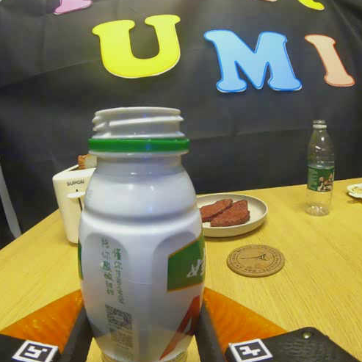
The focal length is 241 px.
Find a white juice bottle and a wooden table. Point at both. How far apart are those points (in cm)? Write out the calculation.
White juice bottle: pixel (140, 241), depth ≈ 7.8 cm
Wooden table: pixel (330, 286), depth ≈ 21.0 cm
Difference in the image plane ≈ 25.5 cm
Depth difference = 21.0 - 7.8 = 13.2 cm
Total distance = √(difference in the image plane² + depth difference²) = √(25.5² + 13.2²) = 28.7 cm
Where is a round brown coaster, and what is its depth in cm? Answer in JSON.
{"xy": [255, 260], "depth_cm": 30.7}
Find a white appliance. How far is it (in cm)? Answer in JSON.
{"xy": [70, 203], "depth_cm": 40.3}
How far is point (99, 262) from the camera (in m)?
0.085
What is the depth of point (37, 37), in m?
0.647
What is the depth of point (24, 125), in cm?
72.5
